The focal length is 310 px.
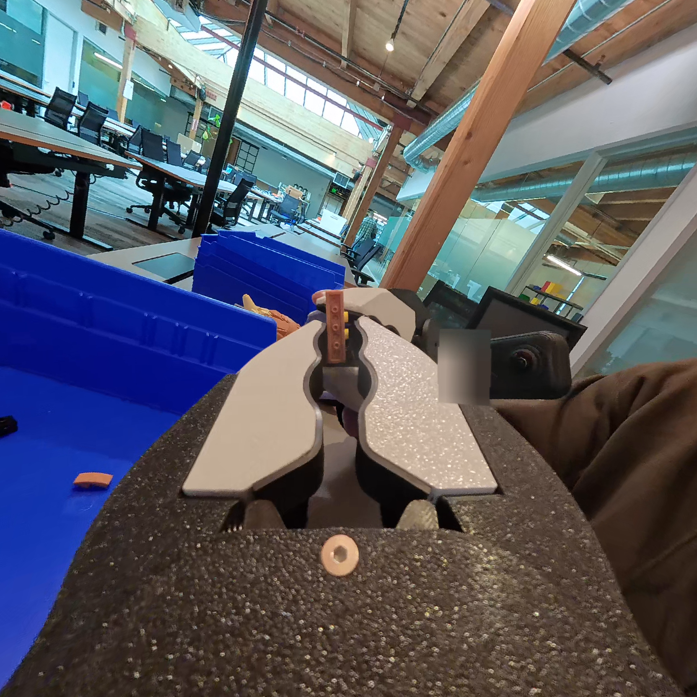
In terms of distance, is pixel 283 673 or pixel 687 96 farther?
pixel 687 96

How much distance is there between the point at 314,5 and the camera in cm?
428.0

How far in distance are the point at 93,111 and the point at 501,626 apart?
6.847 meters

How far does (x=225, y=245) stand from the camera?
0.681 meters

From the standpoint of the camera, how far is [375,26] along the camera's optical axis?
13.505 ft

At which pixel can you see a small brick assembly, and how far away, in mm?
[335, 332], 132 mm

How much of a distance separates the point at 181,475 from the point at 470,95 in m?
4.166

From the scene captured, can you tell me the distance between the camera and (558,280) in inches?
185.64

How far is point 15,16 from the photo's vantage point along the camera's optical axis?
4511mm

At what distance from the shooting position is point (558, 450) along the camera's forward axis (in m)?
0.372

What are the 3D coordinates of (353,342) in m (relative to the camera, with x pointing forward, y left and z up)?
(0.127, -0.002, 0.003)

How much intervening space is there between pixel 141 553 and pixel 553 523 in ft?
0.244

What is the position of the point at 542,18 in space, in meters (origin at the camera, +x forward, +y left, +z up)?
(1.276, -0.802, 1.368)

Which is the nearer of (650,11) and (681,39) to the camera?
(681,39)

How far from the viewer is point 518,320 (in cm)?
80.5

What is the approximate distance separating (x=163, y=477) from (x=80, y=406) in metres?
0.228

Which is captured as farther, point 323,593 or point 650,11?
point 650,11

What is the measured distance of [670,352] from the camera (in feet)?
5.371
